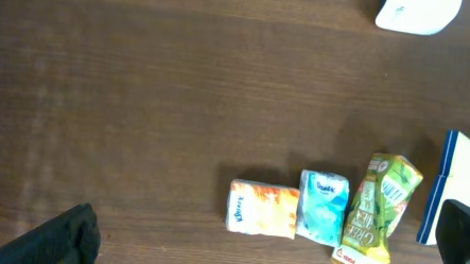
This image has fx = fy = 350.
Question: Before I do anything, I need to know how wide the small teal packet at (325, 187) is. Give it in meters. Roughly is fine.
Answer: 0.05

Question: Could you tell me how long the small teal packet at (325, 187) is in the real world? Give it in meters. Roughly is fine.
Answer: 0.07

